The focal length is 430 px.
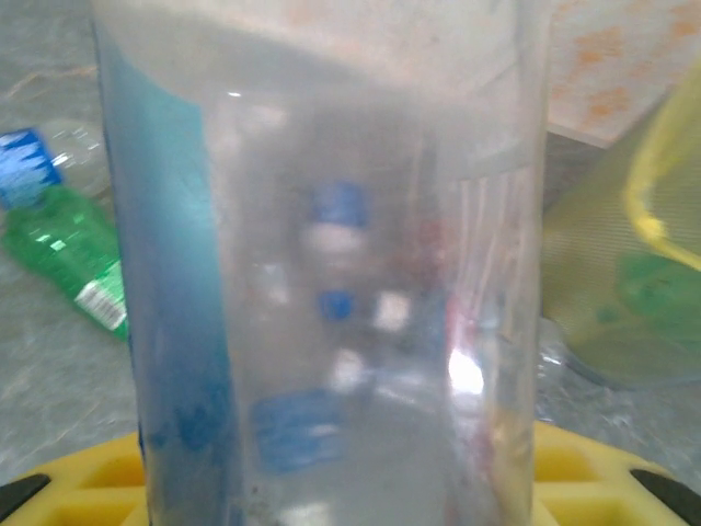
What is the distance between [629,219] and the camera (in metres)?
0.287

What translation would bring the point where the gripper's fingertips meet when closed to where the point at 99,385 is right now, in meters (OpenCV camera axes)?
(-0.174, 0.050, 0.206)

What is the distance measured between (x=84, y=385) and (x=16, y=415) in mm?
41

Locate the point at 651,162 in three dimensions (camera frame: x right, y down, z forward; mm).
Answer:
(206, -68, 287)

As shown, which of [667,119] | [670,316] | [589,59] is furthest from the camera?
[589,59]

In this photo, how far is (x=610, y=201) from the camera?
13.03 inches

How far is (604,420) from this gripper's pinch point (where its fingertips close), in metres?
0.412

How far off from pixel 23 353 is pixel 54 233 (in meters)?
0.091

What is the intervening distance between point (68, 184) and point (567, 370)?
0.463 m

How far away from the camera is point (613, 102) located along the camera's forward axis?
1.910ft

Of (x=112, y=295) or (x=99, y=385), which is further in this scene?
(x=99, y=385)

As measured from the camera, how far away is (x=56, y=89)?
391 mm

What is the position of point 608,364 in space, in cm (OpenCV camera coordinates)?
(23.9, 9.1, 38.7)

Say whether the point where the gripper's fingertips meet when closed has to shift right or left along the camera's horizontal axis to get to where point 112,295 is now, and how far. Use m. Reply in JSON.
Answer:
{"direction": "left", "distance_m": 0.149}

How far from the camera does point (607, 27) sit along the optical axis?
49.6 cm

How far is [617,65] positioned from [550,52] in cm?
9.0

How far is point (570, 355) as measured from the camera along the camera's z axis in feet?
1.344

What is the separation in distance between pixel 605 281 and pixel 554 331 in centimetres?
5.6

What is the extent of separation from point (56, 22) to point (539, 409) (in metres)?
0.595

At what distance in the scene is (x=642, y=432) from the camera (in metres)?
0.412

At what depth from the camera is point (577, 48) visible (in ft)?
1.705

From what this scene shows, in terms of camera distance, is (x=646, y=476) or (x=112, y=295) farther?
(x=112, y=295)

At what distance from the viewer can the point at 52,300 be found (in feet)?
1.030

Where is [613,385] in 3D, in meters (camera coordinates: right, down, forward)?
(0.263, 0.118, 0.417)

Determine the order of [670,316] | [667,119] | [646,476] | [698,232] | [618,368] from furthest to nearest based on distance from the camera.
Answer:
[618,368] → [670,316] → [667,119] → [698,232] → [646,476]

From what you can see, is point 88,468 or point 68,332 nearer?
point 88,468

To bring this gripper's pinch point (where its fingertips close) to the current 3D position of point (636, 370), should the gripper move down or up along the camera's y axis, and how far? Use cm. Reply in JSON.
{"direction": "down", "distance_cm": 6.0}
